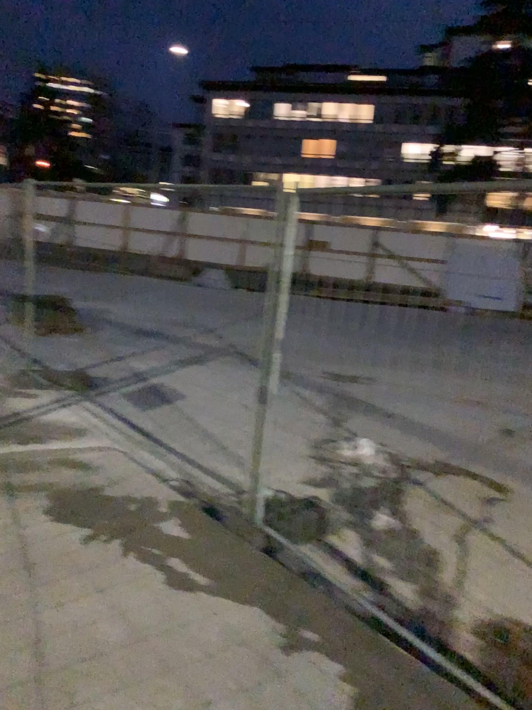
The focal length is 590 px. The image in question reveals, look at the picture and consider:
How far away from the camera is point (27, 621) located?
7.44 feet

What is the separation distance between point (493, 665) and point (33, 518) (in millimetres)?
2363

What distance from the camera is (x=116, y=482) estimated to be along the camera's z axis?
3754 millimetres

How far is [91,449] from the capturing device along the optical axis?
432 centimetres

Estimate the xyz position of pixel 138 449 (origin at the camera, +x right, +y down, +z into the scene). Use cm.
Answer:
(-94, 76, 440)

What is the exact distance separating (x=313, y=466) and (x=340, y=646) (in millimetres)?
2114

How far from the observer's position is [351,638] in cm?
237

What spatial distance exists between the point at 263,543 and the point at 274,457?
141 centimetres

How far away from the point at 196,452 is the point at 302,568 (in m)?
1.65

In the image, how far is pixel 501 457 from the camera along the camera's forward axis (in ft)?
15.8

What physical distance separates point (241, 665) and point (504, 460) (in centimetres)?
334

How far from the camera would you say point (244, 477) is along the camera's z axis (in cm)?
403

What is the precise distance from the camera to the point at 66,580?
2590 millimetres

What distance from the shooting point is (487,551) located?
136 inches

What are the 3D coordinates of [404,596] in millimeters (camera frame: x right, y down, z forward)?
(688, 1228, 2904)

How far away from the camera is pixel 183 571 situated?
8.96ft

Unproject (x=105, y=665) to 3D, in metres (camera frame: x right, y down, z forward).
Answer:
(-0.56, 1.11, 2.05)
